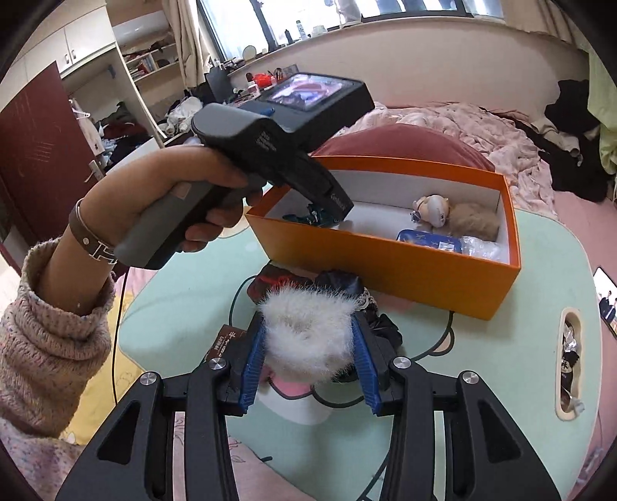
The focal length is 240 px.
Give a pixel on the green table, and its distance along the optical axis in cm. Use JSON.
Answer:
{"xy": [174, 320], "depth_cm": 26.9}

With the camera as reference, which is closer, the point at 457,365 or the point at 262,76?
the point at 457,365

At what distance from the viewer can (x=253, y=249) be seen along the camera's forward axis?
0.315 m

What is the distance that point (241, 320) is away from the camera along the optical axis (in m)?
0.237

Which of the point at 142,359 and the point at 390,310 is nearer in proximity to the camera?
the point at 390,310

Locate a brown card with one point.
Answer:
(228, 339)

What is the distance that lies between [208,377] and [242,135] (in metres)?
0.103

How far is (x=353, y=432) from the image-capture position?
0.442 feet

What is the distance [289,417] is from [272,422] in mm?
16

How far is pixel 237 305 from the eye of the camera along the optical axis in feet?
0.837

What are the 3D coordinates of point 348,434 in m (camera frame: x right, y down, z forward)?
(0.030, 0.126, 0.135)

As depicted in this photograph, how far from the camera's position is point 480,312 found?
0.153m

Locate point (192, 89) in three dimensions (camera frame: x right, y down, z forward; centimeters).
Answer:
(-98.1, -145.5, 148.6)

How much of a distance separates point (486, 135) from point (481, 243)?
32.26 inches

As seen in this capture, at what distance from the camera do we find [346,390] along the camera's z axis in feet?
0.524

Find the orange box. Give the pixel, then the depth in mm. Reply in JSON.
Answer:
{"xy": [386, 262], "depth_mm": 177}

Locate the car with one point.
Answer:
(309, 220)

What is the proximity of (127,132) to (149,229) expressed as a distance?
203.4 centimetres

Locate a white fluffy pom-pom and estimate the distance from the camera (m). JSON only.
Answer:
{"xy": [309, 335], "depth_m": 0.115}

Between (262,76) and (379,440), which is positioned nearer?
(379,440)

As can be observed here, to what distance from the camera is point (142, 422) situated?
4.4 centimetres

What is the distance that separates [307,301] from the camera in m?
0.130
